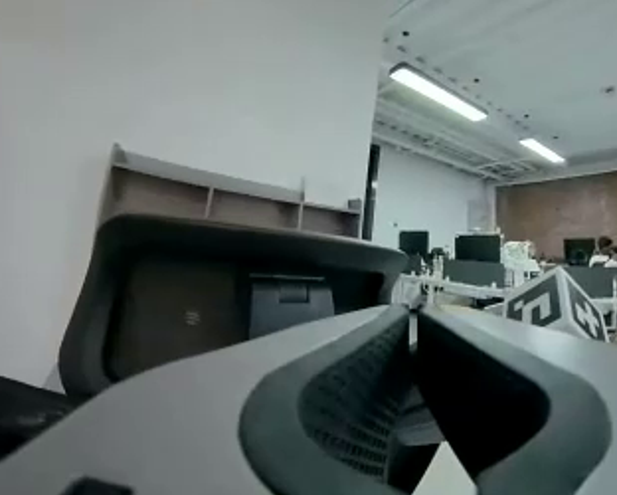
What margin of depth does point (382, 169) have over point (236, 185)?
3.26 m
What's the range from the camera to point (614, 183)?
3.09 m
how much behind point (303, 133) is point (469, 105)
0.93 m
